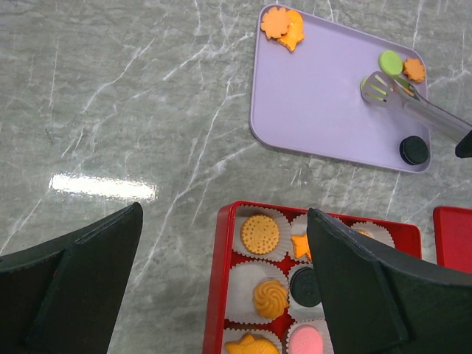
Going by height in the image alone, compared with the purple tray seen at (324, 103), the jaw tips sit lower.
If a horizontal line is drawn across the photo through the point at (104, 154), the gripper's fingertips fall below it.
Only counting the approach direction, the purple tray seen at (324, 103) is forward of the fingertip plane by 0.279m.
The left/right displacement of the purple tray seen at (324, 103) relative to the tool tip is 0.136m right.
